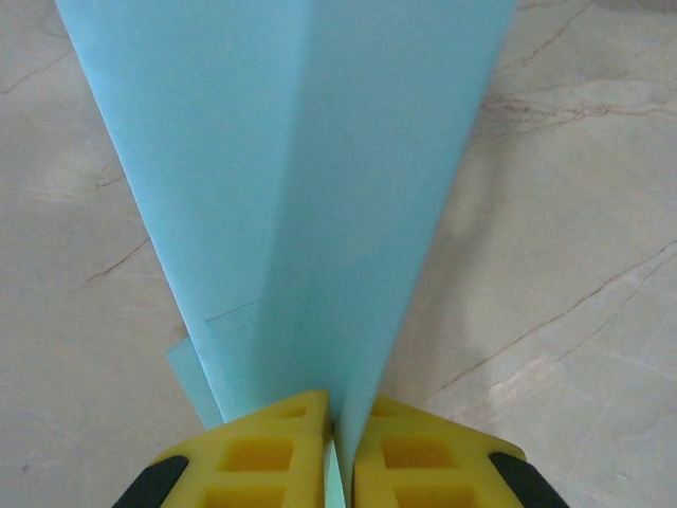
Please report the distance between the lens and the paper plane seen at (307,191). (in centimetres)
9.9 centimetres from the camera.
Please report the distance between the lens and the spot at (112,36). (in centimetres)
10.0 centimetres from the camera.
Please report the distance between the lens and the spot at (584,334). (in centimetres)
10.3 centimetres from the camera.
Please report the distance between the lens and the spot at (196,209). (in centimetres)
9.7 centimetres from the camera.
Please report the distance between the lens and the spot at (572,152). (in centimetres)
11.0 centimetres from the camera.
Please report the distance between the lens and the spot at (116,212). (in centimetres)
9.7 centimetres from the camera.
